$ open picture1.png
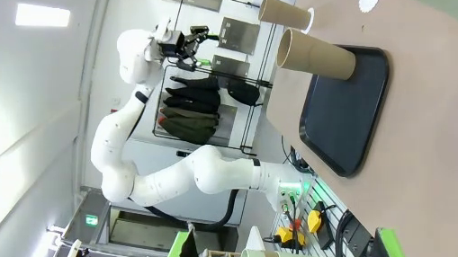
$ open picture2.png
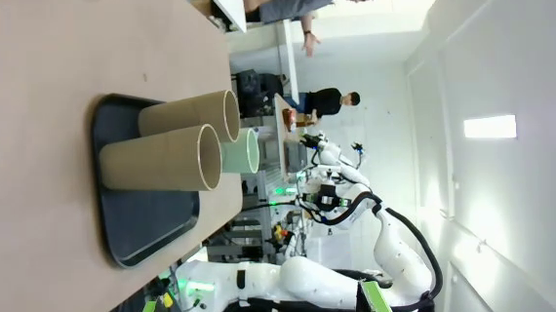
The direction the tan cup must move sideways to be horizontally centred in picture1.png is left.
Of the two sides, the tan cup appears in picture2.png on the left.
